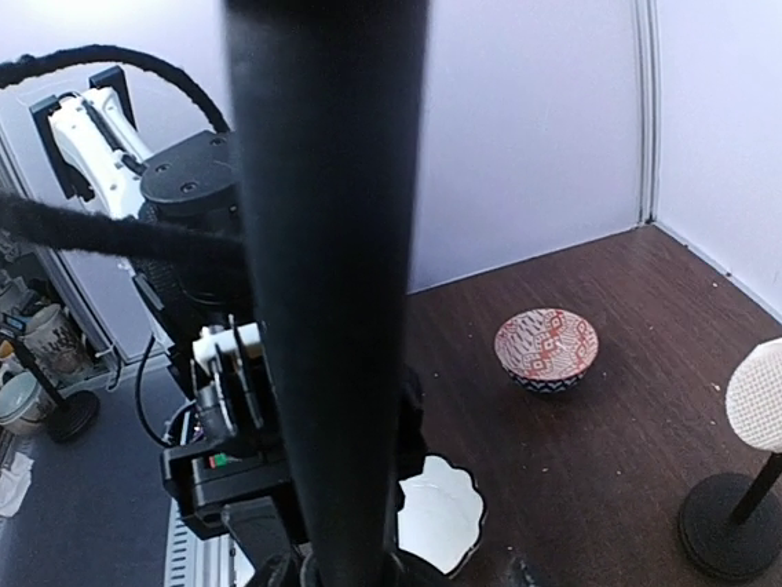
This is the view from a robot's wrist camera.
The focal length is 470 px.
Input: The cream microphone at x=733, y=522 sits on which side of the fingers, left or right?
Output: right
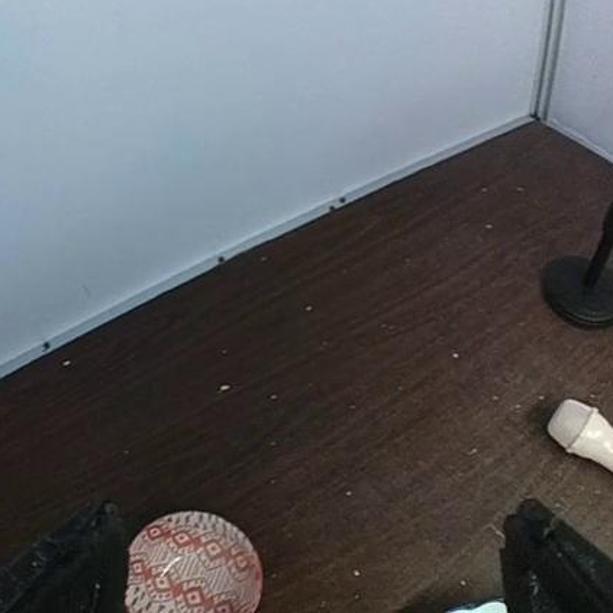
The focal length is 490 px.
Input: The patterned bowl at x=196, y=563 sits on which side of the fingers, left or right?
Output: left
